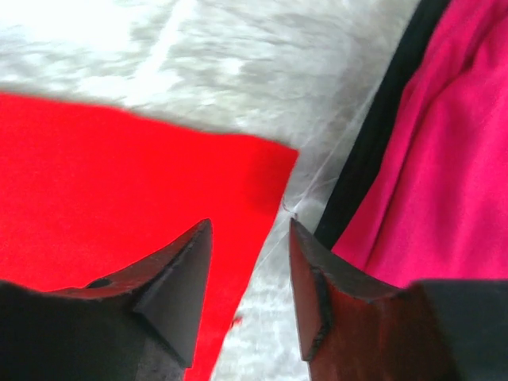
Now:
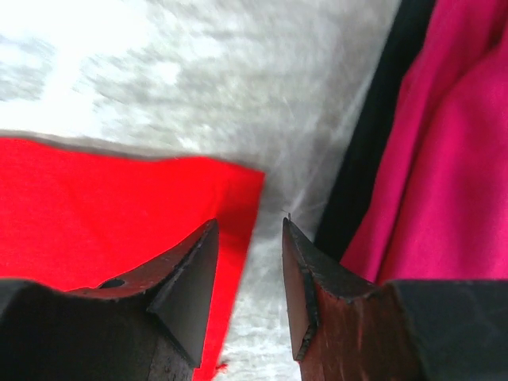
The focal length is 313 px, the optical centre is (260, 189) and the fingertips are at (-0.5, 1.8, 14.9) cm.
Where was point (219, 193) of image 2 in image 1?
[258, 165]
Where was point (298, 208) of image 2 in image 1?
[315, 182]
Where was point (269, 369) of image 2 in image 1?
[275, 325]
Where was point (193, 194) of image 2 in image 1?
[237, 164]
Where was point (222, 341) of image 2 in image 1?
[241, 297]
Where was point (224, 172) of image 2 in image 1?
[263, 148]
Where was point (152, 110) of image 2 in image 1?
[217, 93]
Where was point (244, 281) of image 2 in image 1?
[266, 242]
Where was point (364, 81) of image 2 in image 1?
[374, 86]
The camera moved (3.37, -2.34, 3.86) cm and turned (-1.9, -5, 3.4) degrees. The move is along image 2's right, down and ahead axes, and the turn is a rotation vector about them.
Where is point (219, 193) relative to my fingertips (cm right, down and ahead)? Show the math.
Same point in image 1: (258, 165)
Lens distortion: small
Without the rotation = (258, 165) rotated by (1.9, 5, -3.4) degrees = (284, 154)
Parallax in x = 284 - 219 = 65 px
Pixels from centre = 284 - 260 = 24 px
Depth = (focal length · move right - pixels from centre · move ahead) / parallax = (313 · 3.37 - 24 · 3.86) / 65 = (1054.81 - 92.64) / 65 = 962.17 / 65 = 14.8 cm
Right of the camera = (x - centre x) · depth / focal length = (219 - 260) · 14.8 / 313 = -1.9 cm
Down from the camera = (y - centre y) · depth / focal length = (193 - 189) · 14.8 / 313 = 0.2 cm
From the fingertips = (right, down, depth) - fingertips = (-1.9, 0.2, 14.8) - (-0.5, 1.8, 14.9) = (-1.4, -1.6, -0.1) cm
Between the fingers? maybe
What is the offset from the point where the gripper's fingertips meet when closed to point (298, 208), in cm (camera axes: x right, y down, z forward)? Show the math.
Same point in image 1: (315, 182)
Lens distortion: small
Without the rotation = (315, 182) rotated by (1.9, 5, -3.4) degrees = (343, 167)
Parallax in x = 343 - 298 = 45 px
Pixels from centre = 343 - 260 = 83 px
Depth = (focal length · move right - pixels from centre · move ahead) / parallax = (313 · 3.37 - 83 · 3.86) / 45 = (1054.81 - 320.38) / 45 = 734.43 / 45 = 16.3 cm
Right of the camera = (x - centre x) · depth / focal length = (298 - 260) · 16.3 / 313 = 2.0 cm
Down from the camera = (y - centre y) · depth / focal length = (208 - 189) · 16.3 / 313 = 1.0 cm
From the fingertips = (right, down, depth) - fingertips = (2.0, 1.0, 16.3) - (-0.5, 1.8, 14.9) = (2.5, -0.8, 1.4) cm
Between the fingers? maybe
